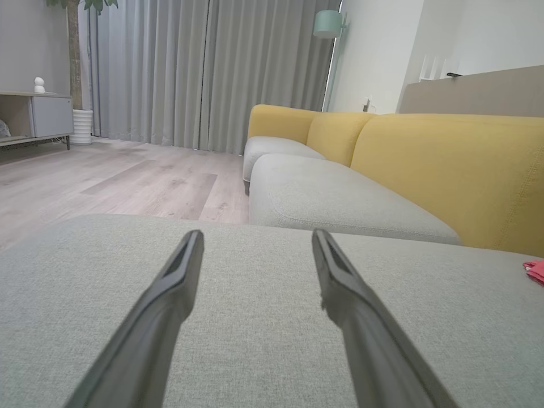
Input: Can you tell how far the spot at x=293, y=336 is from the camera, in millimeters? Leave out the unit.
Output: 252
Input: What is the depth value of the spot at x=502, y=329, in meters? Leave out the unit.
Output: 0.304
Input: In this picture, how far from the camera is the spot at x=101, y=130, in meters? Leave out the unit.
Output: 3.485
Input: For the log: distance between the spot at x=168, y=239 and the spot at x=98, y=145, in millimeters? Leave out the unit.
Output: 3171
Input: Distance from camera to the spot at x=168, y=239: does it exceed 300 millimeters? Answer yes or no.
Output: Yes
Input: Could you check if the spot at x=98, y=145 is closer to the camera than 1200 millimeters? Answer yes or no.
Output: No
